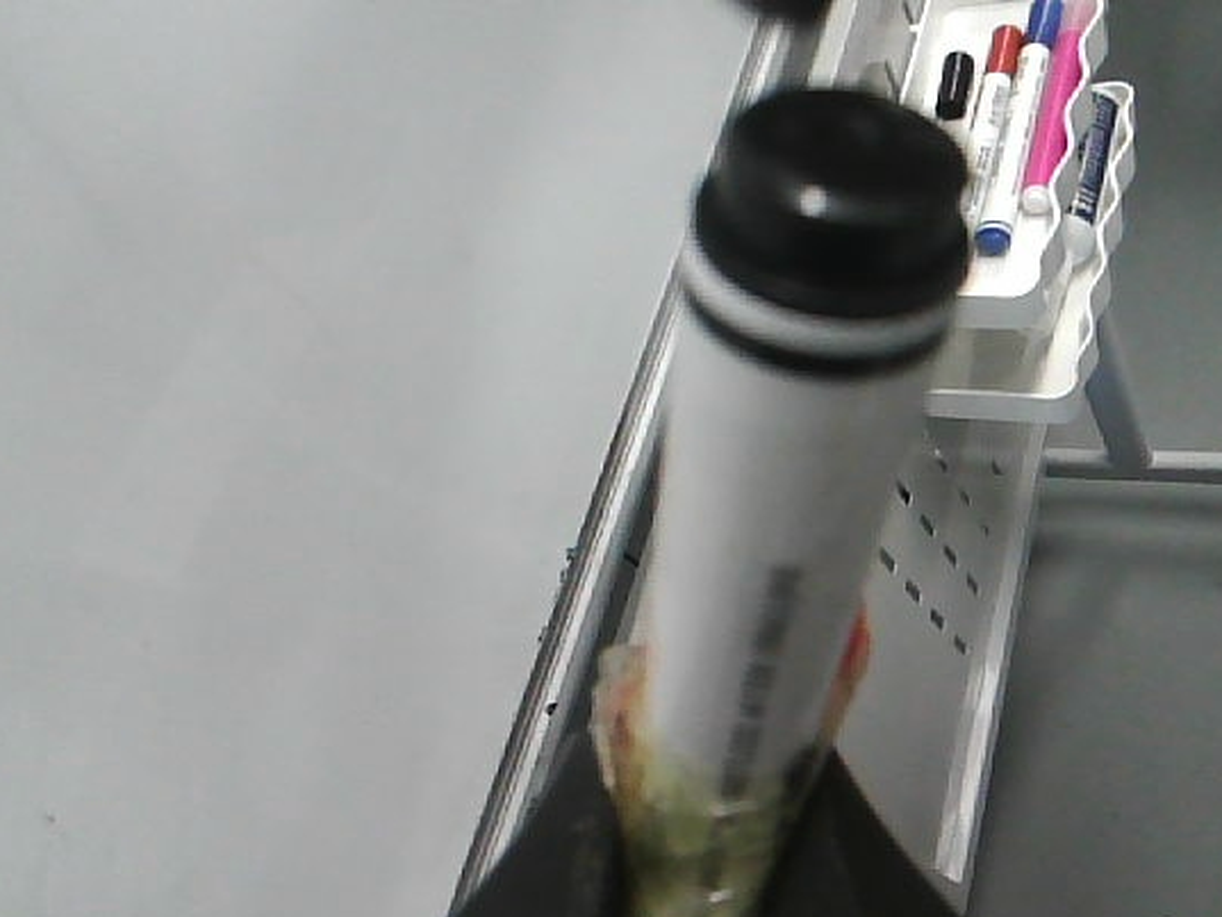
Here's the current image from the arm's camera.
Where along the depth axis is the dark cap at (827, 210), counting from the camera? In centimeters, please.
Approximately 5 cm.
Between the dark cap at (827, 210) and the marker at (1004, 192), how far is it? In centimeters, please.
Approximately 50 cm.
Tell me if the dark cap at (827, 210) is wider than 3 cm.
No.
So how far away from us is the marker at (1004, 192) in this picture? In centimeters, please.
Approximately 52 cm.
